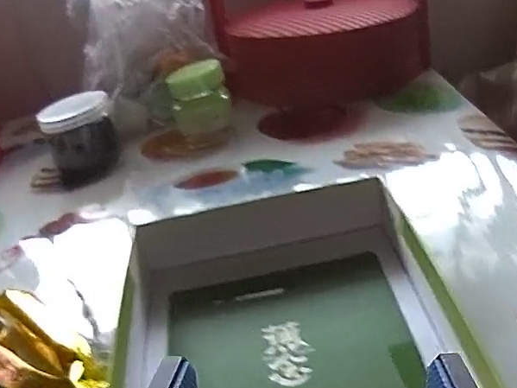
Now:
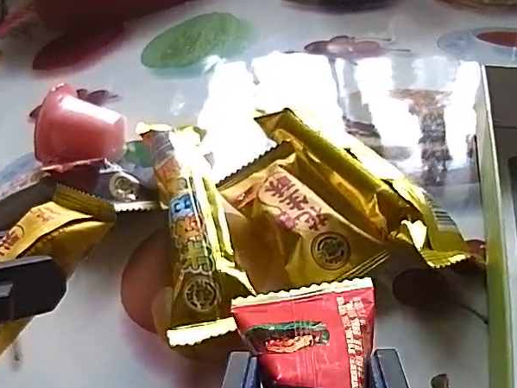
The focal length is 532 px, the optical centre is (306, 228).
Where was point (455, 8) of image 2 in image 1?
[164, 162]
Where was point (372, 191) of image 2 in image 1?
[51, 345]
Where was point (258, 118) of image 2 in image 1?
out of view
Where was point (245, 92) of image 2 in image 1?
out of view
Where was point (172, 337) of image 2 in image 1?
out of view
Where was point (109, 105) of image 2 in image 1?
out of view
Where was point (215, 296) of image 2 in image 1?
out of view
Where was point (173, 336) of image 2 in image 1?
out of view
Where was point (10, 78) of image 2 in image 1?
out of view
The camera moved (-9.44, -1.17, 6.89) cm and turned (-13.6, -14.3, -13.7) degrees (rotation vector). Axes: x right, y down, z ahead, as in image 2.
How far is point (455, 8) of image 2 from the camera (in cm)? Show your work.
Match in image 1: (164, 162)
Lens distortion: too large to triangulate
Estimated depth ≈ 36.6 cm
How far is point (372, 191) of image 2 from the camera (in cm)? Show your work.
Match in image 1: (51, 345)
Lens distortion: too large to triangulate
Estimated depth ≈ 20.4 cm
